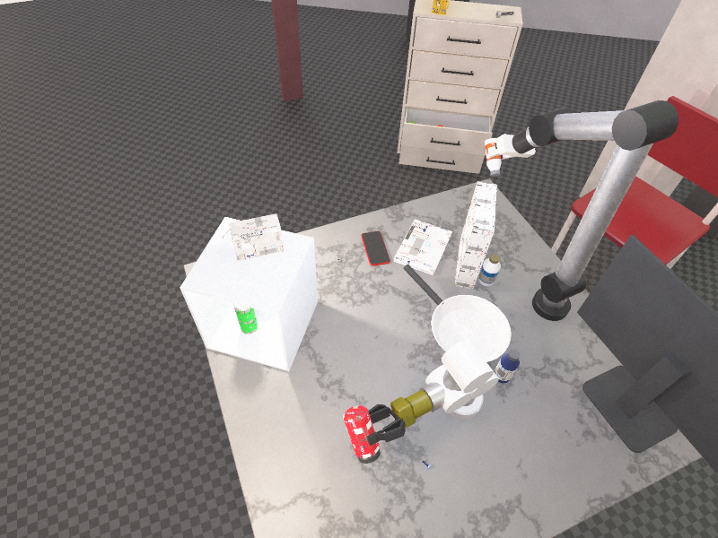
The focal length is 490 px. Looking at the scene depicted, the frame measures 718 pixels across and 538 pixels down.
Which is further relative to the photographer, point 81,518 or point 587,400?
point 81,518

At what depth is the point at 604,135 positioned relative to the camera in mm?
1150

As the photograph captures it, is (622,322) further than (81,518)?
No

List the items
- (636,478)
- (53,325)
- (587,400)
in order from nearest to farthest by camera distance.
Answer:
(636,478), (587,400), (53,325)

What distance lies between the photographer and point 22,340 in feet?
7.002

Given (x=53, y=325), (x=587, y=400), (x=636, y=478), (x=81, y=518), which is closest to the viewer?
(x=636, y=478)

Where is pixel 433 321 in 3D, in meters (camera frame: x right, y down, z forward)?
(0.226, 0.160, 1.480)

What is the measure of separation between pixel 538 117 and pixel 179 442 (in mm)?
1704

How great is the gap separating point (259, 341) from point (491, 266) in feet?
2.498

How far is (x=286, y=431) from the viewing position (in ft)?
4.258

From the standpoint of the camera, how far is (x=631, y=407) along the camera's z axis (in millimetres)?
1315

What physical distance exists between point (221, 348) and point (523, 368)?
0.897m

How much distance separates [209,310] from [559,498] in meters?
1.049

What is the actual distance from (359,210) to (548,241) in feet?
3.395

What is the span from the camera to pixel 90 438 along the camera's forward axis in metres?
1.879

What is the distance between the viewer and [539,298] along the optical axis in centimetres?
155.5

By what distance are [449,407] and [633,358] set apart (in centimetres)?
52.7

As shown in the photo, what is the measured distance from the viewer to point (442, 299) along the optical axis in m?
1.581

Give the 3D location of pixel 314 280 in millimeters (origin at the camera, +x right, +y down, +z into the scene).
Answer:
(-133, 33, 1448)

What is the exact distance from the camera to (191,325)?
2.206 meters

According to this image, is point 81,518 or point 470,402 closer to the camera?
point 470,402

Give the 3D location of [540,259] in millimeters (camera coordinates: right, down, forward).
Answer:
(637, -33, 1702)

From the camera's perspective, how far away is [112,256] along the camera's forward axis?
2440 mm
